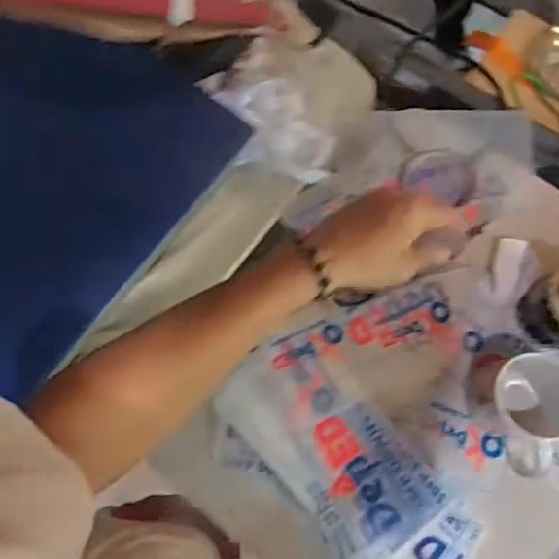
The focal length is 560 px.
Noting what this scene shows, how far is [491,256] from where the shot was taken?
65.8cm

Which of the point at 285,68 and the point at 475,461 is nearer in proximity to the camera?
the point at 475,461

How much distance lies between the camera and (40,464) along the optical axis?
27.9cm

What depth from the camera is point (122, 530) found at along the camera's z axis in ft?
1.83

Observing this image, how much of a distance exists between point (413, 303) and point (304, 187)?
19.3 centimetres

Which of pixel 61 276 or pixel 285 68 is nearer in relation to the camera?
pixel 61 276

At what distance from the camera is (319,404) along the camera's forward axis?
2.032ft

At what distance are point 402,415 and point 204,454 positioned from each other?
0.723 feet

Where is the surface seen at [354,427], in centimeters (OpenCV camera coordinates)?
(7.8, 15.7, 61.6)

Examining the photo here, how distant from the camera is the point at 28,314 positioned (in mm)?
554

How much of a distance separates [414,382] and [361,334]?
0.255 ft

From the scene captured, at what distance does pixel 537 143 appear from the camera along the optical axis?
0.72 m

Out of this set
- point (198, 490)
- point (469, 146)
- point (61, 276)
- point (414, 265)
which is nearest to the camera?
point (414, 265)

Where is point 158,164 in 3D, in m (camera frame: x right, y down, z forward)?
(-0.132, -0.126, 0.594)

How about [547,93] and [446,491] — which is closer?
[446,491]

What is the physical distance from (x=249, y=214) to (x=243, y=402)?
0.742ft

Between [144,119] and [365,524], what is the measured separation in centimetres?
48.4

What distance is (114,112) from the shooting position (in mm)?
573

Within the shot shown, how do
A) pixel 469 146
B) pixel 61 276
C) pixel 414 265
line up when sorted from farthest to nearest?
pixel 469 146 → pixel 61 276 → pixel 414 265

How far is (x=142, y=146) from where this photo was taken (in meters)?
0.59

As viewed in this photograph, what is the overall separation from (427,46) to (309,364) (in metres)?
0.45

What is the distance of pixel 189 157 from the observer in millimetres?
600

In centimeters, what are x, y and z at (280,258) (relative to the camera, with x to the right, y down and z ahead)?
(0.0, -1.7, 43.1)
